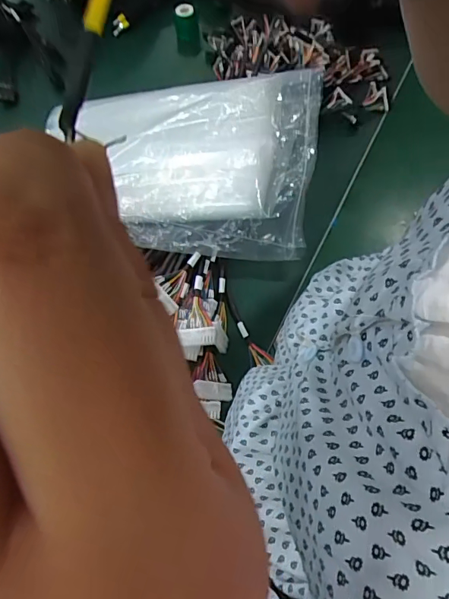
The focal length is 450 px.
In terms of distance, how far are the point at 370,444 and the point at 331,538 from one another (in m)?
0.041

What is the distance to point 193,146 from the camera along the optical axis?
610mm

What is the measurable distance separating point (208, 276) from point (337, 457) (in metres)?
0.445

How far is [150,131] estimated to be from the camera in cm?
62.8

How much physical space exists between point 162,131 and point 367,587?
59.2cm

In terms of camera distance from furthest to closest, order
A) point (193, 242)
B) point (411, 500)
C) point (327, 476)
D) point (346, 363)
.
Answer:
point (193, 242) → point (346, 363) → point (327, 476) → point (411, 500)

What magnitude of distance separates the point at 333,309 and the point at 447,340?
13.8cm

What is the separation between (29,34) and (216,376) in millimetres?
755

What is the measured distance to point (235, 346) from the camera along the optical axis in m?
0.602

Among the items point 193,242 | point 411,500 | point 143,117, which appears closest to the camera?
point 411,500

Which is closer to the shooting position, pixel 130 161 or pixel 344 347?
pixel 344 347

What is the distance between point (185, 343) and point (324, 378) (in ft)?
1.059

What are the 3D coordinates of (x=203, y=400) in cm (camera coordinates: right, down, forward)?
(-2.5, 12.6, 55.8)

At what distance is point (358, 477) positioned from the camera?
0.567ft

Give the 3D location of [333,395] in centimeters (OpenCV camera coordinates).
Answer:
(5.7, 5.1, 23.8)

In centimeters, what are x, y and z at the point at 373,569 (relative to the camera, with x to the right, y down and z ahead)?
(4.9, 9.0, 14.9)

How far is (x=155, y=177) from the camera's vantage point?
0.599m

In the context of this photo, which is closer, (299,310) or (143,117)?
(299,310)

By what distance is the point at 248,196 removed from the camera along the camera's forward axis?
567mm

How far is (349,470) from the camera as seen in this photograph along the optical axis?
0.587 feet

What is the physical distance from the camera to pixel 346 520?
164 millimetres

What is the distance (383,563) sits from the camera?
14.9 cm

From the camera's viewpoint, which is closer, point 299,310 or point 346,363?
point 346,363
